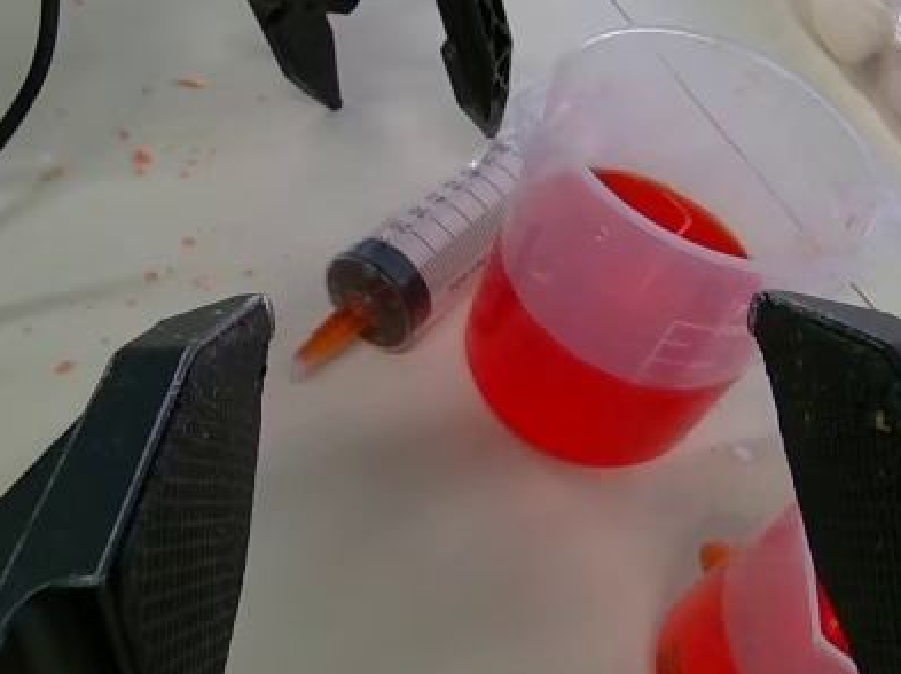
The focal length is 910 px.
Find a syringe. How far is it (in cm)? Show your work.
Pixel: (402, 273)
Edge pixels: (383, 226), (446, 311)
Size in the image = sqrt((446 - 383)^2 + (311 - 226)^2) = 106 px
Real size: about 3.6 cm
Depth = focal length * real size / size in the image = 910 * 3.6 / 106 = 30.9 cm
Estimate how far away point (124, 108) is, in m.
0.347
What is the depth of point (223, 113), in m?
0.357
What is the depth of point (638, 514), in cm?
27.8
